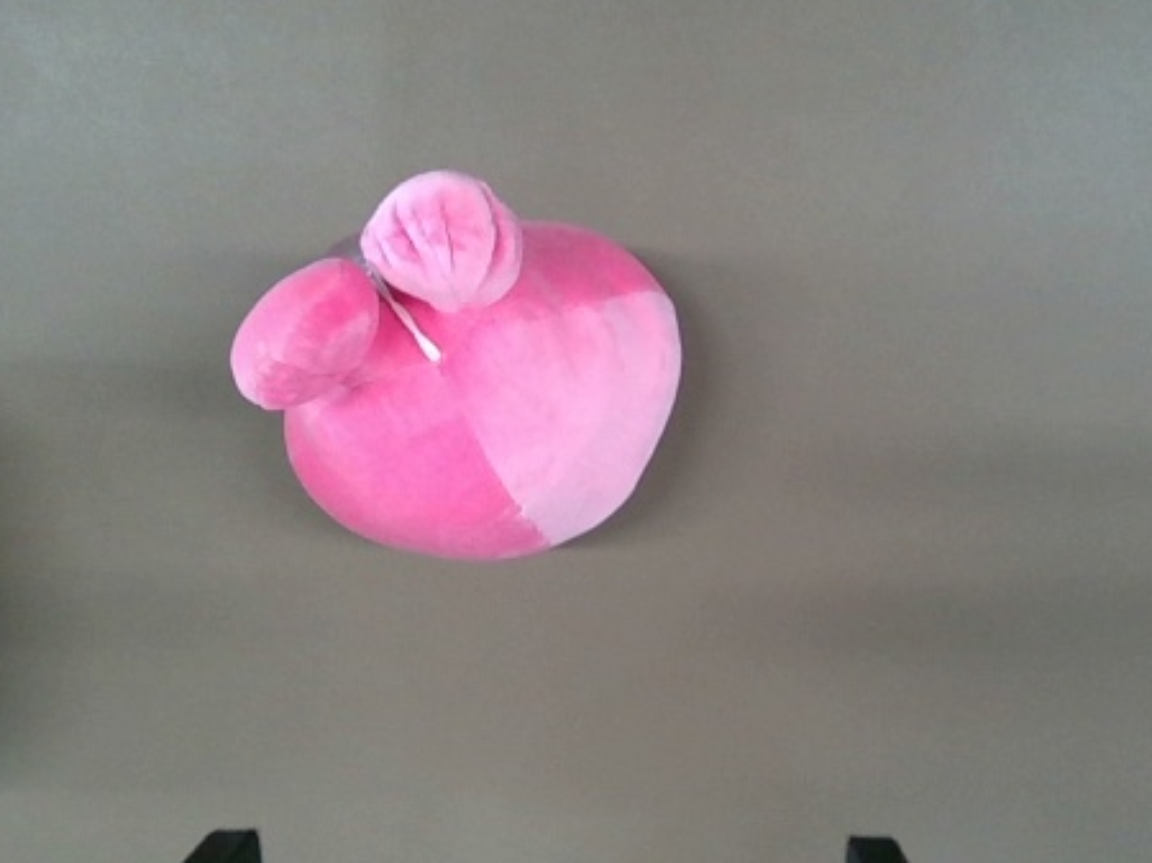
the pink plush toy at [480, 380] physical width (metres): 0.175
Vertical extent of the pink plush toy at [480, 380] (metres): 0.192
